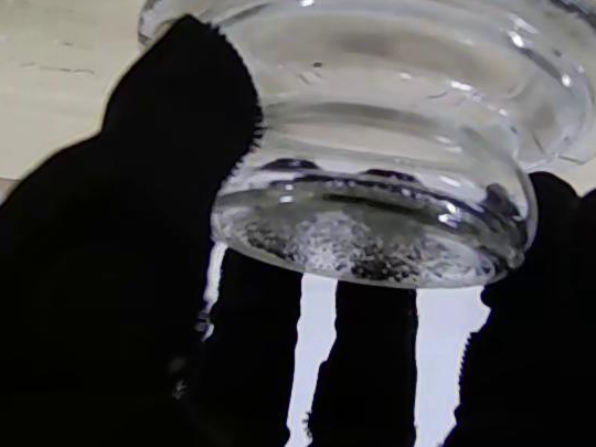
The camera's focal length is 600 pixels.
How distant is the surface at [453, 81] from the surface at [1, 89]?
23.9cm

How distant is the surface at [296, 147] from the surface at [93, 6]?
12.1cm

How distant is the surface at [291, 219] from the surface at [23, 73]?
19.1cm

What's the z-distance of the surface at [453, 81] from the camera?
9.1cm

